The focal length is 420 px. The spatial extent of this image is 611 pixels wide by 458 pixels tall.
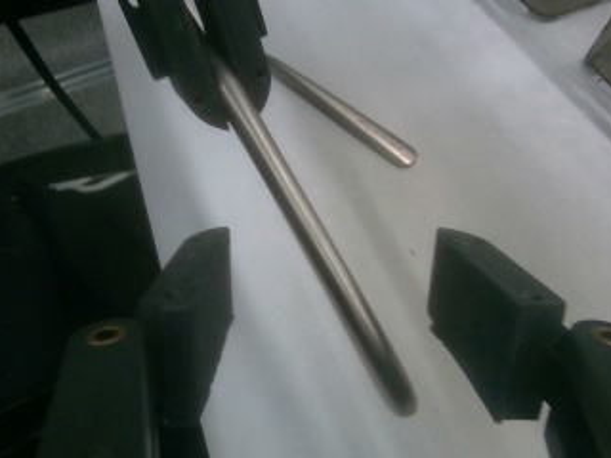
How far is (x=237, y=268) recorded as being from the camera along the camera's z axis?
194 millimetres

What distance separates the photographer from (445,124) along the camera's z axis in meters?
0.228

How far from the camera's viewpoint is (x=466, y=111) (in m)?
0.232

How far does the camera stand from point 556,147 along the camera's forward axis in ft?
0.715

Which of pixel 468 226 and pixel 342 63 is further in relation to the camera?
pixel 342 63

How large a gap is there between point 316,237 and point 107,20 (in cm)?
27.8

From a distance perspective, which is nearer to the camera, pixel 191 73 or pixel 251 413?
pixel 191 73

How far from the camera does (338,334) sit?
0.177 meters

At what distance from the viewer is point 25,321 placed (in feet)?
0.680

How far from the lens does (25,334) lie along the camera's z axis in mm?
205

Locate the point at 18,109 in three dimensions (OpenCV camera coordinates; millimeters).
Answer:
(-759, -315, 1067)

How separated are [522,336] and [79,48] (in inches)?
52.90

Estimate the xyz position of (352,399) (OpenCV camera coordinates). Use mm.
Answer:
(19, 68, 165)

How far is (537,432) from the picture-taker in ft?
0.517

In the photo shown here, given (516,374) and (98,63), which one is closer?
(516,374)

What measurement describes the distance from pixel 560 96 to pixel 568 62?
0.096ft

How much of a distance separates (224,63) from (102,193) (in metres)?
0.220
